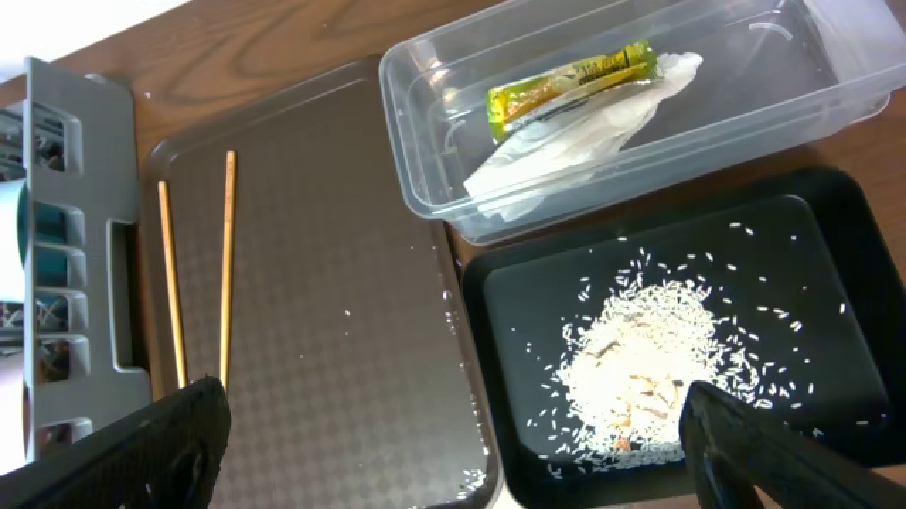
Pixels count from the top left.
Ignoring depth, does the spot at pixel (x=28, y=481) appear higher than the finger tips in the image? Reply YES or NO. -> NO
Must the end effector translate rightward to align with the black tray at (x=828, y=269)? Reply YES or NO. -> YES
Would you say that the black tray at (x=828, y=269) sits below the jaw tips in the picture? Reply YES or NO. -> NO
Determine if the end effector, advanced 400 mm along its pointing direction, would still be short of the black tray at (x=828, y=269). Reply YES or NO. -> NO
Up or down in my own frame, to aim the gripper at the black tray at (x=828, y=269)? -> down
